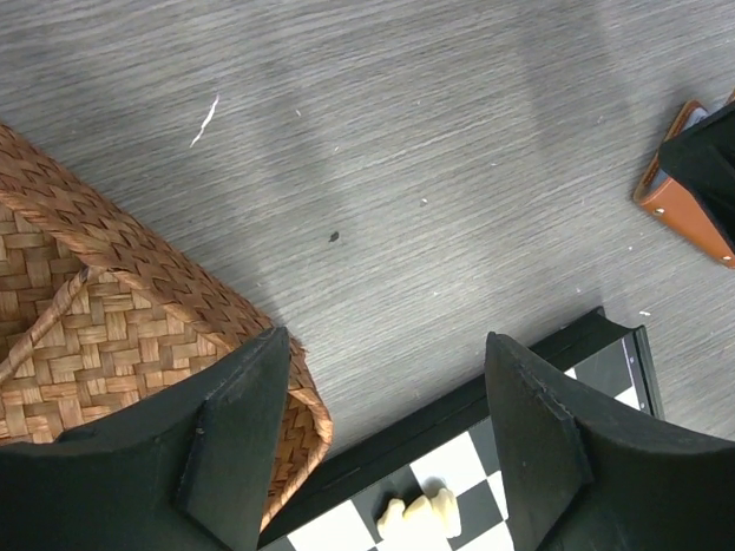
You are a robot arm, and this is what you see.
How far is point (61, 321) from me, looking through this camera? Maybe 238 mm.
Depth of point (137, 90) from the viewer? Roughly 222 mm from the viewpoint.
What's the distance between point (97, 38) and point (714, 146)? Looks like 257 mm.
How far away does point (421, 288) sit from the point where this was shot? The depth is 284 mm.
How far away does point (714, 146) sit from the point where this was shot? The depth is 200 mm.
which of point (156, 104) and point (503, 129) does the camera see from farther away It's point (503, 129).
